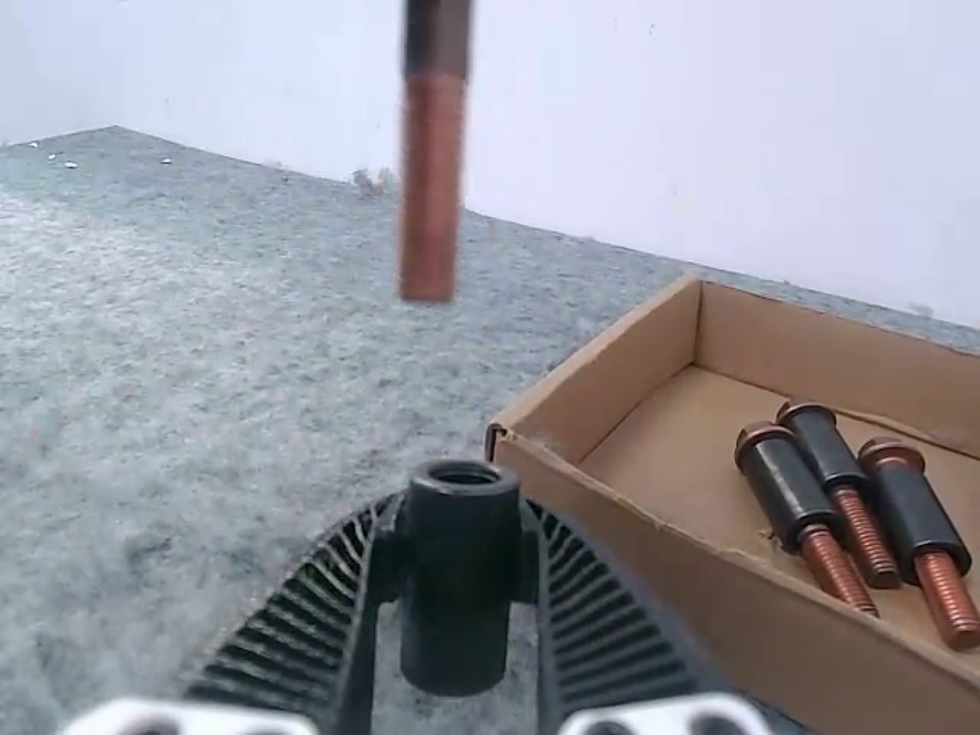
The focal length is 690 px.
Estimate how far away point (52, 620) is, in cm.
18.5
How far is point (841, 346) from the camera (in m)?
0.275
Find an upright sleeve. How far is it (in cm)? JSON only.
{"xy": [457, 571], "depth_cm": 11.8}
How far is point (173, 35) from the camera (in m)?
0.563
